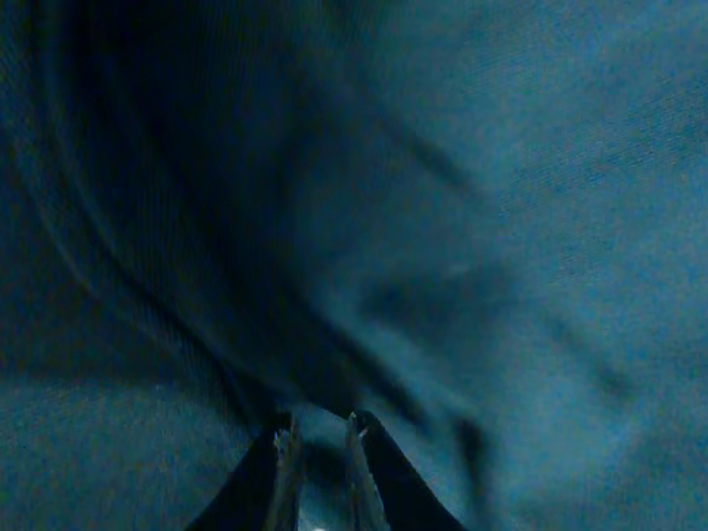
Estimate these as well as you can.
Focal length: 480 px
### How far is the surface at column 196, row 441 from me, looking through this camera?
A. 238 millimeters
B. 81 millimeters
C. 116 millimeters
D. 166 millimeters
C.

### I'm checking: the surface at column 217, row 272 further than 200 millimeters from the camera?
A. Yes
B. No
B.

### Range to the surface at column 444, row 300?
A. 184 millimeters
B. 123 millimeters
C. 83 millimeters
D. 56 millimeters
B.

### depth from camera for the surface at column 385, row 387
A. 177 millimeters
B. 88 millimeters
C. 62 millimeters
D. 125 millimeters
D.

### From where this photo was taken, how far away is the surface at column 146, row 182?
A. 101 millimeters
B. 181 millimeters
A.

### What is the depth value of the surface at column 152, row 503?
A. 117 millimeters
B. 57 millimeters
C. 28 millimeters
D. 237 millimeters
A.

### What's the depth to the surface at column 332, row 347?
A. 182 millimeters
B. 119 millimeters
B.

